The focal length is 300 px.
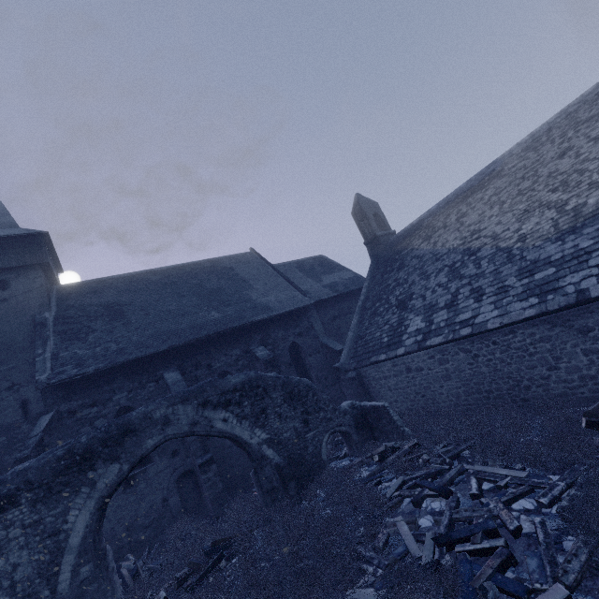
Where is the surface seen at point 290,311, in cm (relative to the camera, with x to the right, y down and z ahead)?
(-52, 68, 1747)

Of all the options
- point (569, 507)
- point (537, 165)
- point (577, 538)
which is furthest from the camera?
point (537, 165)

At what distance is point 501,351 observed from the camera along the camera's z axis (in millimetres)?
9555

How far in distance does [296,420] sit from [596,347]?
8.94 meters

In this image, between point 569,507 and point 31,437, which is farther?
point 31,437

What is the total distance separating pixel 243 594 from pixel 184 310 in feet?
41.7

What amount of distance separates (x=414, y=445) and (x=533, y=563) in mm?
5060

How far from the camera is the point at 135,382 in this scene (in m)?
13.0

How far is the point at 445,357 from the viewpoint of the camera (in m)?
11.2

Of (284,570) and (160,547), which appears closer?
(284,570)

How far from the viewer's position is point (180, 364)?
14.1 metres

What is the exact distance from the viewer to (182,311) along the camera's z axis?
16.3 m

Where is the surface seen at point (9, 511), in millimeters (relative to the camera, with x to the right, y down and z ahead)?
(-7175, 5251, 7418)

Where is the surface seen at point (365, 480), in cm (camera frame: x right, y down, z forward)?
(202, 555, 917)

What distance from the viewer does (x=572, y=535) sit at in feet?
15.6

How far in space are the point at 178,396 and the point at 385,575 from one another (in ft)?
23.7

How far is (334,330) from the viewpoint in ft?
63.4

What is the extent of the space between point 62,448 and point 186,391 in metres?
3.44

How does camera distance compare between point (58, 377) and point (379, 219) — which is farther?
point (379, 219)

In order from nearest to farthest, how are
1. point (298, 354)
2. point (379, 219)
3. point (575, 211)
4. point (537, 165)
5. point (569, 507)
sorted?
1. point (569, 507)
2. point (575, 211)
3. point (537, 165)
4. point (298, 354)
5. point (379, 219)

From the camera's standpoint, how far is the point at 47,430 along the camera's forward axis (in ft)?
35.4

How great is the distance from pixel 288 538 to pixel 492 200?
14.1 meters

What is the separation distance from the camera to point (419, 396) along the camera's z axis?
41.4 ft
